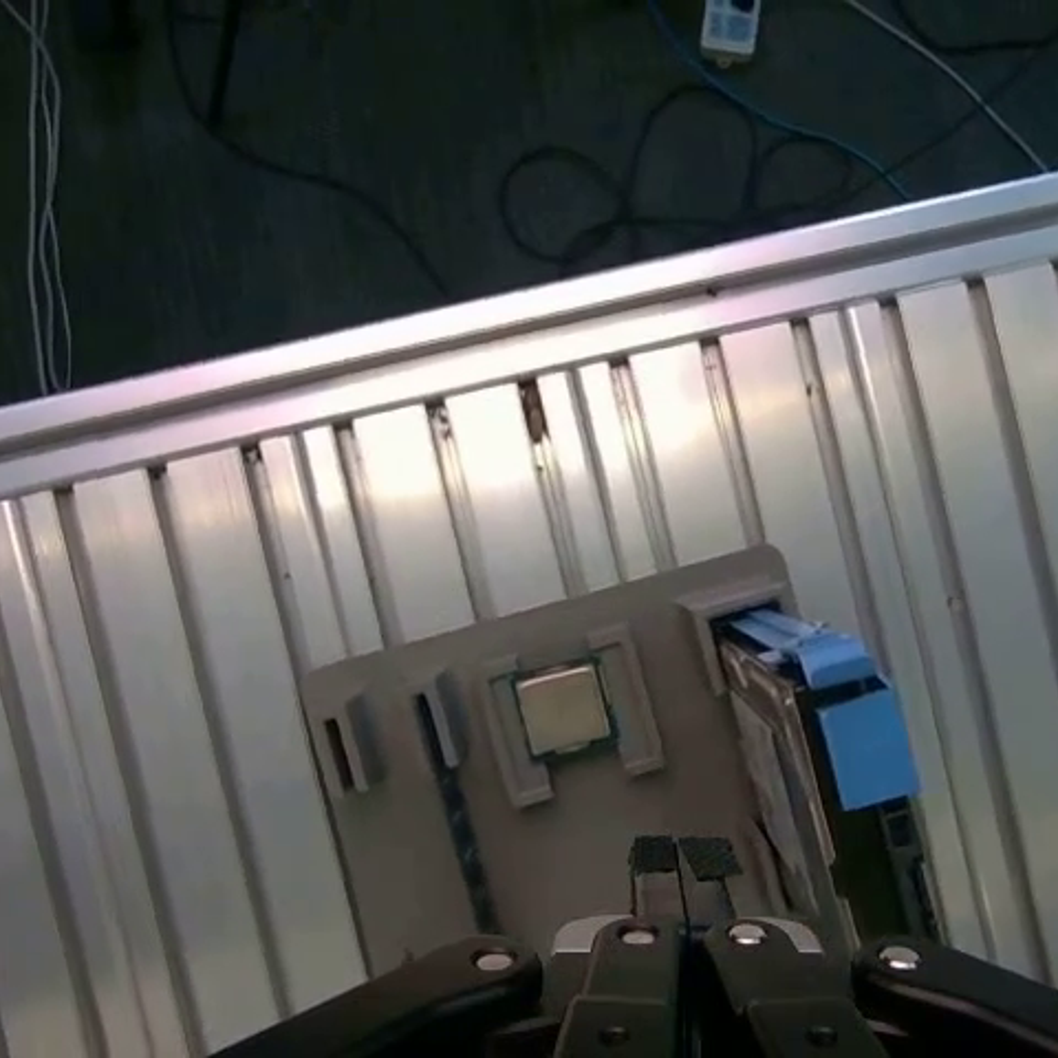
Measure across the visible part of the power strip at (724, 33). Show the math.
Real size ≈ 7.6 cm
Edges: (702, 33), (757, 33)
Size in the image = 757 - 702 = 55 px
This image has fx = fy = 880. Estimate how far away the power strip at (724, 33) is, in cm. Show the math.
Depth = focal length × real size / size in the image = 880 × 7.6 / 55 = 121.6 cm
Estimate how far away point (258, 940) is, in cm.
36.5
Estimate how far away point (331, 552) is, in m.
0.368
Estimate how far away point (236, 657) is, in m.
0.366
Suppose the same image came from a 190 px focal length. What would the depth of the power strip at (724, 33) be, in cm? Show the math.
Depth = focal length × real size / size in the image = 190 × 7.6 / 55 = 26.3 cm
